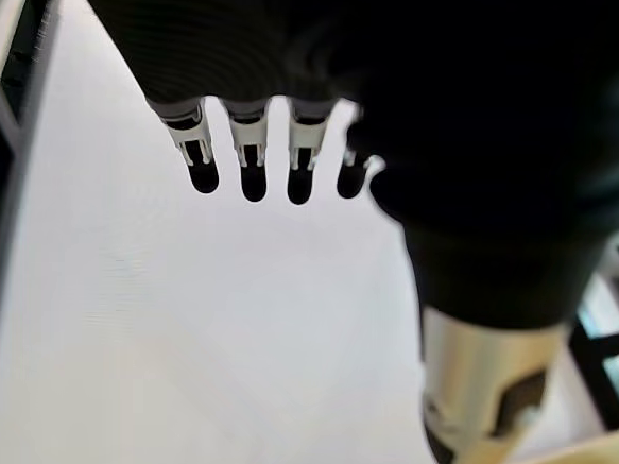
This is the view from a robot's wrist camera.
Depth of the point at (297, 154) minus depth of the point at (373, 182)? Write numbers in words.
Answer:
Ninety-one millimetres
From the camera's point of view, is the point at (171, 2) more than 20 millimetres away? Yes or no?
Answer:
Yes
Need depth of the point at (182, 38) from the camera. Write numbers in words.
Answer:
Sixty-six millimetres
